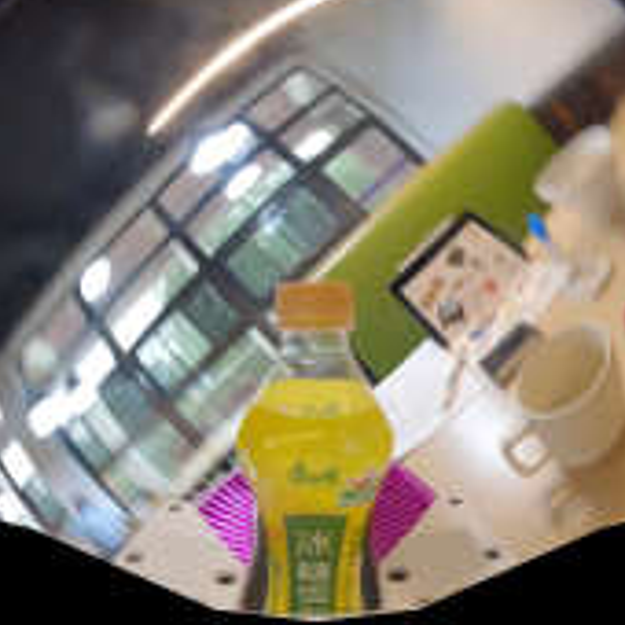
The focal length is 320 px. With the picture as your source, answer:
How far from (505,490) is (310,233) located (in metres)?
2.670

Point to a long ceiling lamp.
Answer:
(270, 31)

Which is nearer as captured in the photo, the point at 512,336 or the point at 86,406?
the point at 512,336

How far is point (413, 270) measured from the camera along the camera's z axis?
2.054 feet

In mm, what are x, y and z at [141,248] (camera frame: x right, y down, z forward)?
(-1596, -618, 2662)

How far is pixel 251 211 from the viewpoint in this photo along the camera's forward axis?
2711 millimetres

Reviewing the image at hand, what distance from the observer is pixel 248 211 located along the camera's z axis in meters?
2.710

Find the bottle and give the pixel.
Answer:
(318, 465)

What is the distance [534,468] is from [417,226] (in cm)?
94.5

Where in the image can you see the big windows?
(181, 288)

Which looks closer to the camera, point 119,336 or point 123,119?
point 123,119

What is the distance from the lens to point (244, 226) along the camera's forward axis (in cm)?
271.3

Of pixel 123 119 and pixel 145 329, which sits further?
pixel 145 329

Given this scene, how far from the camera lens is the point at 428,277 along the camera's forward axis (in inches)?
23.81

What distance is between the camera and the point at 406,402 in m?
0.508

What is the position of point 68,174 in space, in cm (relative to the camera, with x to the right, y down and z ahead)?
(-208.8, -121.4, 191.6)

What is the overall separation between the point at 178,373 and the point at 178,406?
0.320 m

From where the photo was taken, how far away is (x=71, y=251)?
2541mm

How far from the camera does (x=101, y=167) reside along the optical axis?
2.148 meters

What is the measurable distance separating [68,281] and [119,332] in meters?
0.838
